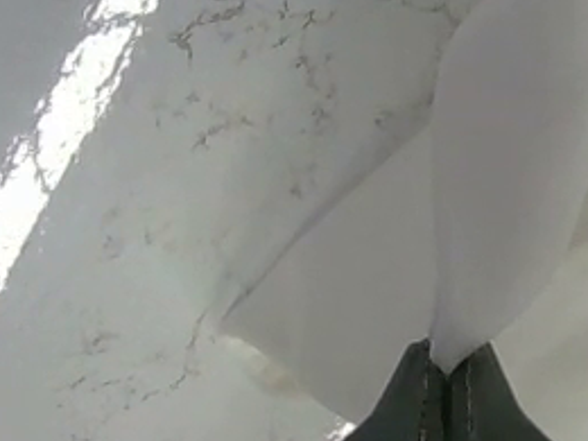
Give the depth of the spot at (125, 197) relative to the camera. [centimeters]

27.5 centimeters

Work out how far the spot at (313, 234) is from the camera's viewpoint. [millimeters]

282 millimeters

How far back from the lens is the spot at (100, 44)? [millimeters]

266 millimeters

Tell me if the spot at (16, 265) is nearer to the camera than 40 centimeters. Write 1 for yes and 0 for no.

1

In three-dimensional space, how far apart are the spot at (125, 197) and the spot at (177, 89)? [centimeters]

3.6 centimeters

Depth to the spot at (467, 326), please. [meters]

0.139 meters

